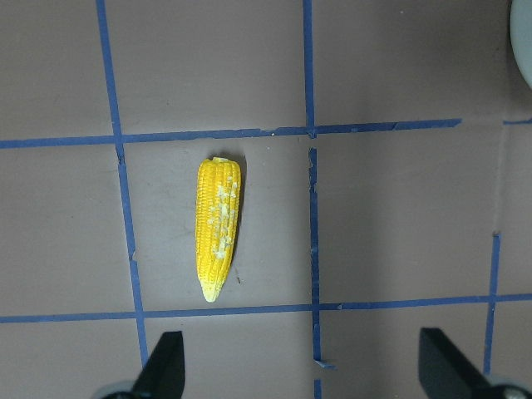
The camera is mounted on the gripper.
From the lens, the corn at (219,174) is about 17.5 in away.
Lining the jaws up with the corn requires a translation of 2.8 in left and 2.2 in up.
